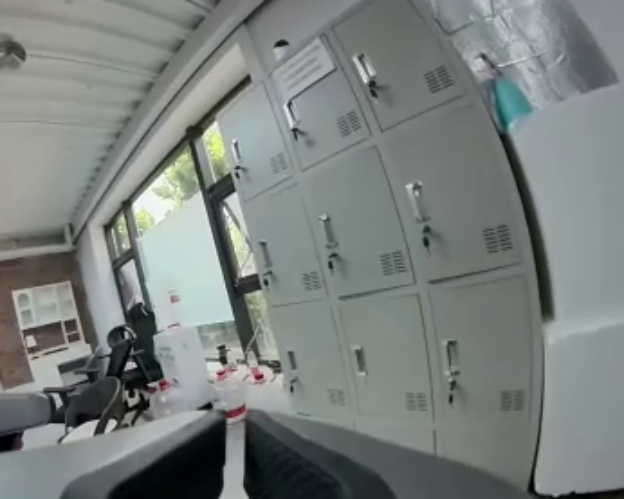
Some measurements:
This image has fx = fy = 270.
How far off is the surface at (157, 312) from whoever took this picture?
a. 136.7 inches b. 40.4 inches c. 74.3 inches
c. 74.3 inches
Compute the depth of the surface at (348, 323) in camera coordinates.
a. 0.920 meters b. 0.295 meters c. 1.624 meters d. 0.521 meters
a. 0.920 meters
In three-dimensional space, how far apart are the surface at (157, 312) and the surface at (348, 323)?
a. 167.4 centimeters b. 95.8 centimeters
a. 167.4 centimeters
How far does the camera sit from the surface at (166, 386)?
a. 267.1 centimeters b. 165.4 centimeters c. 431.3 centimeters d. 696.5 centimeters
b. 165.4 centimeters
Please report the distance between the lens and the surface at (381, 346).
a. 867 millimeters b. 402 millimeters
a. 867 millimeters
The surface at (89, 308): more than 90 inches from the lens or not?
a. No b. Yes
b. Yes
